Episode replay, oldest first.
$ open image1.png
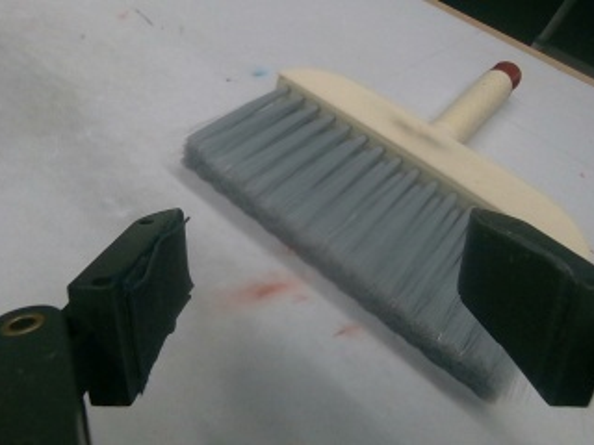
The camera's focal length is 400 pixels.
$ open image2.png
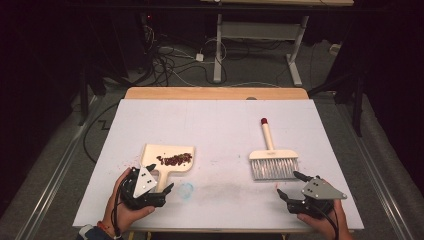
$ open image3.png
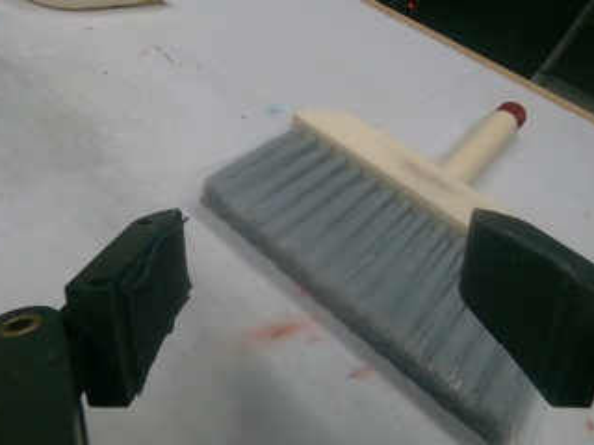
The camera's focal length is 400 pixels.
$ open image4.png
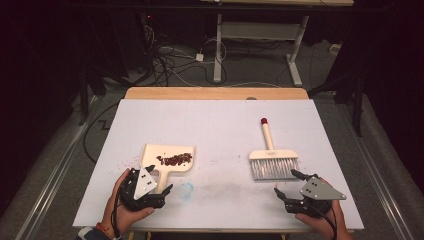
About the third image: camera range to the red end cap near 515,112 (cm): 28.3
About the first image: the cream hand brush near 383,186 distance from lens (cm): 17.3
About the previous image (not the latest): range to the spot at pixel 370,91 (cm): 30.2
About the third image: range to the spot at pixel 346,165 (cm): 19.9
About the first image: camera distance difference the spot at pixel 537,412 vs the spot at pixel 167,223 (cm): 4.9
